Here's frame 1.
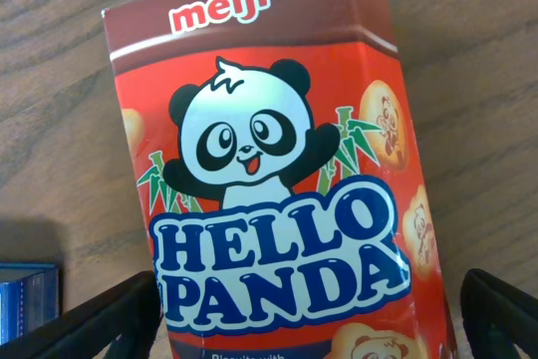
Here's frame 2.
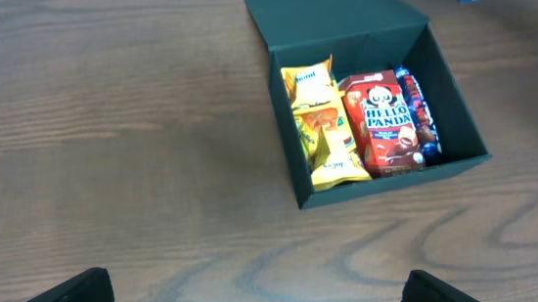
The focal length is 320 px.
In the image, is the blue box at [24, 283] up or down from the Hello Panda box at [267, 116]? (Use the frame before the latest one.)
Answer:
down
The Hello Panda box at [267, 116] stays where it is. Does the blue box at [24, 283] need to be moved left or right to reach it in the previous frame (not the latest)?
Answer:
right
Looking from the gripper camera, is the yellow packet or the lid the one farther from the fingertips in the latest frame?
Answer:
the lid
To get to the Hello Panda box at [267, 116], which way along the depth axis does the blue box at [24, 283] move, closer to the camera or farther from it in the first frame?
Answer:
closer
